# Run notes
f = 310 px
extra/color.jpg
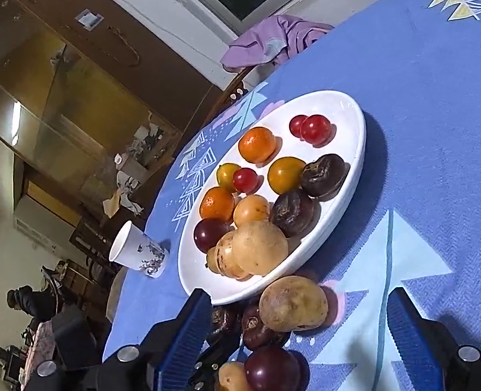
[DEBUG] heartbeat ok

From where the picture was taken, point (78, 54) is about 108.7 centimeters away.
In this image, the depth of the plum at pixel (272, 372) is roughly 17.5 centimeters.
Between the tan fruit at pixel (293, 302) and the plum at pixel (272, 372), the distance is 5.0 centimeters.
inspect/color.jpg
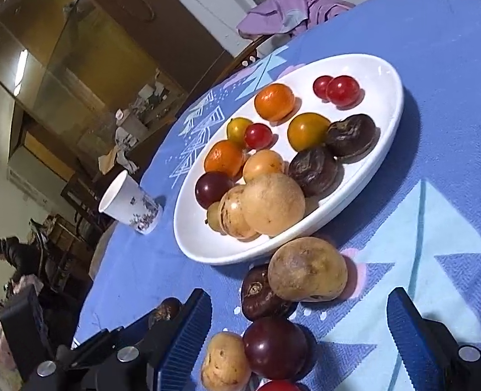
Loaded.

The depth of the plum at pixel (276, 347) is 15.5 centimeters.
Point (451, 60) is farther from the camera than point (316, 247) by 5.8 centimeters.
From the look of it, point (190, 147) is 55.9 centimeters from the camera.
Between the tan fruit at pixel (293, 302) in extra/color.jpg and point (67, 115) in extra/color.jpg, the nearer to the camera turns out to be the tan fruit at pixel (293, 302) in extra/color.jpg.
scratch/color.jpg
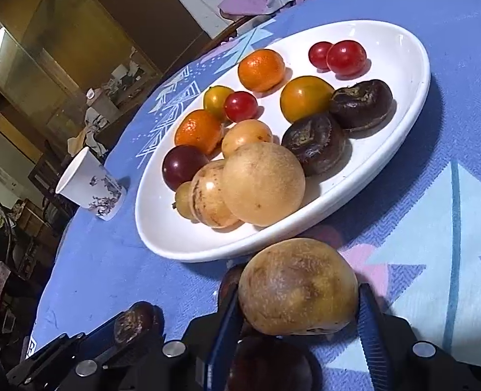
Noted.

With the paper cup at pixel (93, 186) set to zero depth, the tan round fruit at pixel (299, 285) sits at -26.5 centimeters.
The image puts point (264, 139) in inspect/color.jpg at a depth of 32.1 centimeters.
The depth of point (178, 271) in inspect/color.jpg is 33.1 centimeters.
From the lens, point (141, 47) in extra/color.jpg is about 130.2 centimeters away.
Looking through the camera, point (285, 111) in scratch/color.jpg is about 20.7 centimeters away.
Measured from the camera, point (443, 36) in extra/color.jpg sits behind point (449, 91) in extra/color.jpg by 4.1 centimeters.
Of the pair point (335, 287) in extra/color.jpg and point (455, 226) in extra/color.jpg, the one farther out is point (335, 287) in extra/color.jpg.
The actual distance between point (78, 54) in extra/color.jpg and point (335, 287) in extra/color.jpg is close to 136.0 centimeters.
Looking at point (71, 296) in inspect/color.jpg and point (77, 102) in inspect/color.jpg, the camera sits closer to point (77, 102) in inspect/color.jpg.
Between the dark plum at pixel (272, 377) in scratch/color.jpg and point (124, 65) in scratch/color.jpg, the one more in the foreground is the dark plum at pixel (272, 377) in scratch/color.jpg.
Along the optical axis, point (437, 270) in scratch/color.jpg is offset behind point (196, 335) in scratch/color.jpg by 2.7 centimeters.
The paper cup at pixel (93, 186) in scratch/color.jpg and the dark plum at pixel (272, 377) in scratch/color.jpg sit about 33.5 centimeters from each other.
